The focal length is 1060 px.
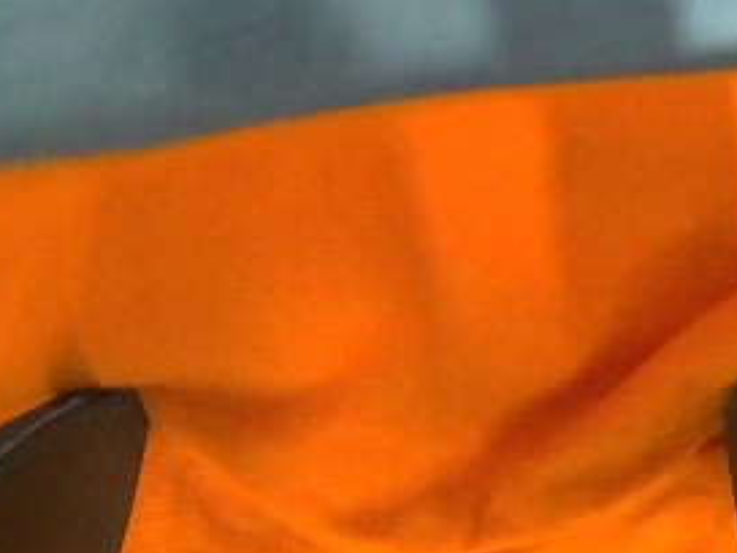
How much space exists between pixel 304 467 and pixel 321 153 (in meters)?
0.041

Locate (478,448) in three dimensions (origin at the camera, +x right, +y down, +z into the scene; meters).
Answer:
(0.015, 0.023, 0.142)

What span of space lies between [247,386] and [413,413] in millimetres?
22

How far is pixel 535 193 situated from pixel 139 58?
0.174ft

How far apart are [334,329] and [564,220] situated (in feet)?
0.109

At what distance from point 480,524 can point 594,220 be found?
4.3 centimetres

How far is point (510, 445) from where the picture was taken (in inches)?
5.60

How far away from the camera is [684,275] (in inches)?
5.42

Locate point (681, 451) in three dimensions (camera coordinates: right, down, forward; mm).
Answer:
(42, 24, 140)

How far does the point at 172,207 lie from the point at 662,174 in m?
0.063

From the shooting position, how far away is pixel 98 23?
13.5cm

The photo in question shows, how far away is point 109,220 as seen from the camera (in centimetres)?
13.9

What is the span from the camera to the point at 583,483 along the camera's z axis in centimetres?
14.0

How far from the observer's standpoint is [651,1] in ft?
0.433

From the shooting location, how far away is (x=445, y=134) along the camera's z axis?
5.28 inches

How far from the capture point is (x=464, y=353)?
13.9cm

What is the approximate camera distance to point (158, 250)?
0.139 metres

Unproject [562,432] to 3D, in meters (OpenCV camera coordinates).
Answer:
(0.026, 0.021, 0.140)
